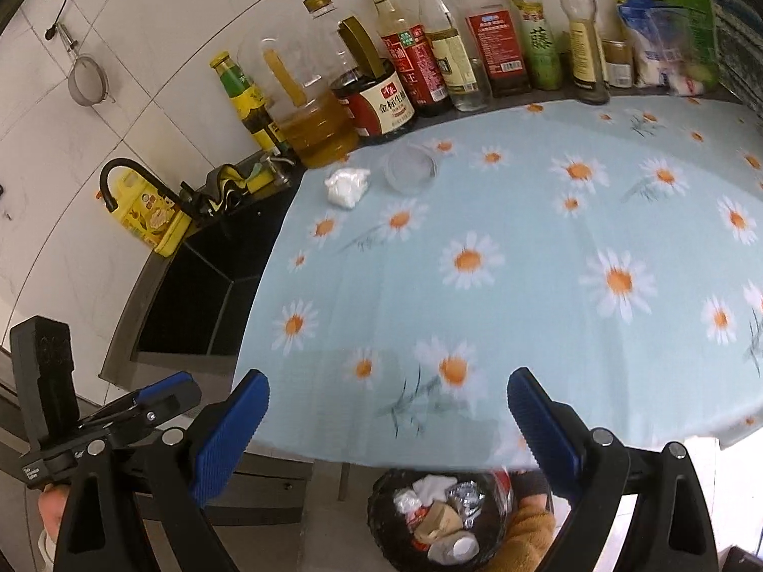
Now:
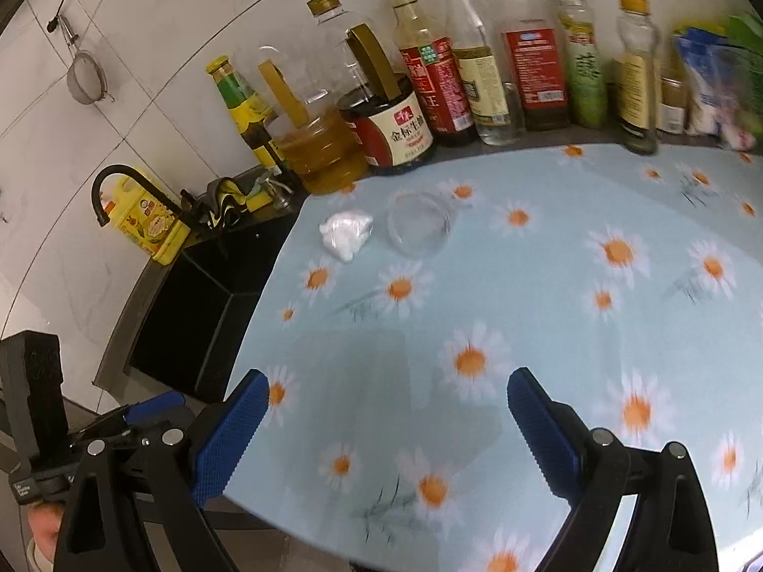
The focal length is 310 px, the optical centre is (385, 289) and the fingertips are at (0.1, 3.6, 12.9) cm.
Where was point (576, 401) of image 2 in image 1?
[564, 278]
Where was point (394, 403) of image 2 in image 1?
[406, 304]
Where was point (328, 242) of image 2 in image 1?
[332, 193]
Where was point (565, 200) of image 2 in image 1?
[530, 142]
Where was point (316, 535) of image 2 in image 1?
[344, 446]
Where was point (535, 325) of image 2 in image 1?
[517, 227]
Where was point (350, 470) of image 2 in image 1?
[372, 371]
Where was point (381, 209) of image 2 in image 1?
[375, 168]
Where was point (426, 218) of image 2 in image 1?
[418, 162]
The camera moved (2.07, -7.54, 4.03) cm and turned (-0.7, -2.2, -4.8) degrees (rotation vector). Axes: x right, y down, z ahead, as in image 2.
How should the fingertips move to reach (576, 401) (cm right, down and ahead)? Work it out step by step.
Same point in image 1: (564, 278)
Lens distortion: too large to triangulate
Depth by eye ≈ 16.9 cm
Right of the camera ≈ 12.8 cm
Down from the camera ≈ 7.5 cm
Offset = (right, down, depth) - fingertips = (12.8, 7.5, 16.9) - (0.1, 3.6, 12.9) = (12.7, 3.9, 4.0) cm
Between the fingers? no
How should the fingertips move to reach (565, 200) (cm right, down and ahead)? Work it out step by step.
Same point in image 1: (530, 142)
Lens distortion: too large to triangulate
Depth by eye ≈ 26.0 cm
Right of the camera ≈ 17.7 cm
Down from the camera ≈ -8.8 cm
Offset = (right, down, depth) - fingertips = (17.7, -8.8, 26.0) - (0.1, 3.6, 12.9) = (17.6, -12.4, 13.1) cm
Between the fingers? no
